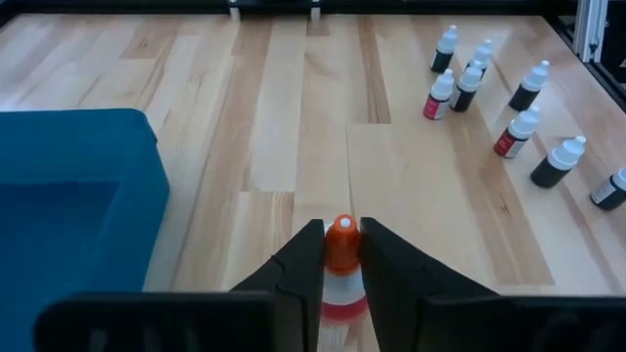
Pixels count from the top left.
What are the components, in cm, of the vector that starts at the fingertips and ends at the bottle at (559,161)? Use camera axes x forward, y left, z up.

12.5, -17.3, 3.2

